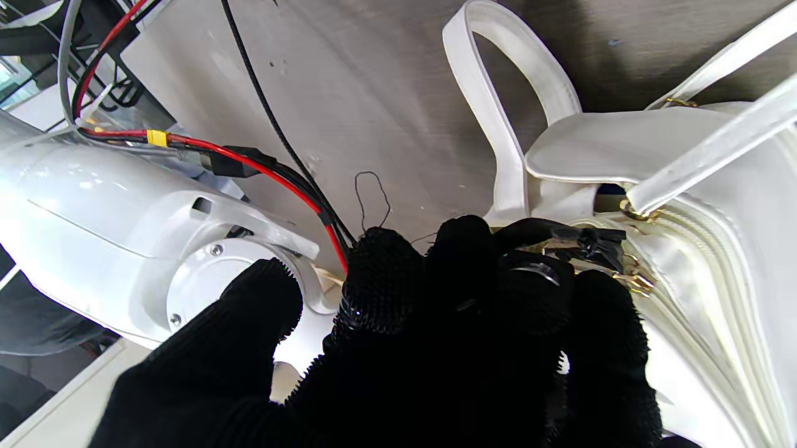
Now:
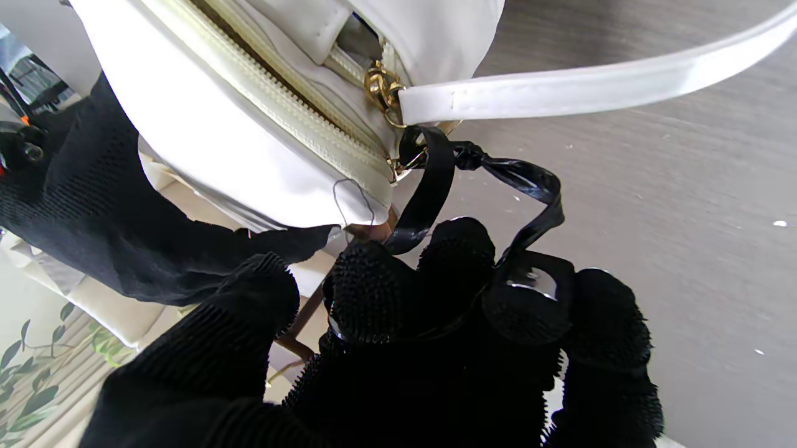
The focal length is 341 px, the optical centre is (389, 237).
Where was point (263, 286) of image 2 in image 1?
on the gripper
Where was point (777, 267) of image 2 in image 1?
out of view
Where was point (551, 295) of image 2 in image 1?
on the gripper
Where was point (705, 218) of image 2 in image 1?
out of view
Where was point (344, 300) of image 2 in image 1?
on the gripper
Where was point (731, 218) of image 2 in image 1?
out of view
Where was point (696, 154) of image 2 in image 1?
out of view
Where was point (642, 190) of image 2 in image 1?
out of view
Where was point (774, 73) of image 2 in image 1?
out of view
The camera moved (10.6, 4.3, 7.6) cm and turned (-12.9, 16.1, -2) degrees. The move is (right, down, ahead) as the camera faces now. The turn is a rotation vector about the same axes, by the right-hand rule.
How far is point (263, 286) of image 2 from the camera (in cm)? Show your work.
Same point in image 1: it moves with the camera, so can't triangulate
Depth by eye ≈ 8.3 cm
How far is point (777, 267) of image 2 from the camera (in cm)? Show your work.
Same point in image 1: out of view, so can't triangulate
Depth by eye ≈ 15.8 cm
